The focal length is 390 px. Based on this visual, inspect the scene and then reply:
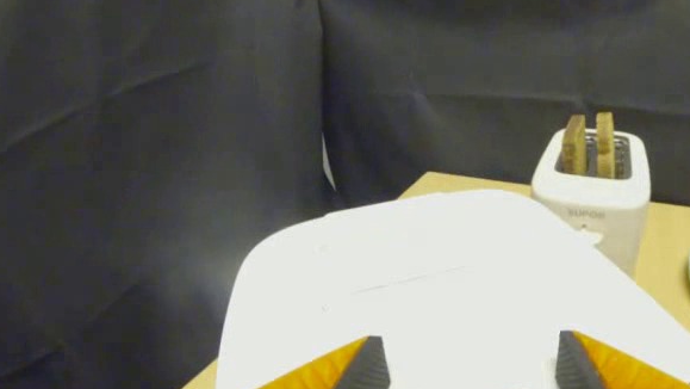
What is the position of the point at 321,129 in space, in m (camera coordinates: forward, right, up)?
(0.952, -0.065, 0.183)

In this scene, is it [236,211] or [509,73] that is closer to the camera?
[509,73]

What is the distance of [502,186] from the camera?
0.716 meters

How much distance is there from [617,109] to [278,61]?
2.331 ft

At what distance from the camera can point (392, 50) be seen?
2.486 feet

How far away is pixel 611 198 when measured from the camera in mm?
313

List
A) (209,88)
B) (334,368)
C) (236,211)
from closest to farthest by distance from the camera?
(334,368)
(209,88)
(236,211)

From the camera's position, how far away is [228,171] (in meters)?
0.817

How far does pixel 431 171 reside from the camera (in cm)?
84.4

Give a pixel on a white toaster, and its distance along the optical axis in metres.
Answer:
[592, 197], 0.323 metres

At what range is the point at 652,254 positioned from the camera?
42.9cm

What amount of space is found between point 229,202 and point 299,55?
15.98 inches

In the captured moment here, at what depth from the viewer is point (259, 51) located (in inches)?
30.80

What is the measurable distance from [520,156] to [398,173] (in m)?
0.317

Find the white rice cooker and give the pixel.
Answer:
(430, 288)

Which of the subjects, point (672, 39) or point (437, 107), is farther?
point (437, 107)

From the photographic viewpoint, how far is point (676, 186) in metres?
0.483

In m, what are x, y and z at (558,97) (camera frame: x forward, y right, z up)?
(0.571, 0.365, 0.198)

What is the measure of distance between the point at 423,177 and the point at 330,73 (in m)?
0.373
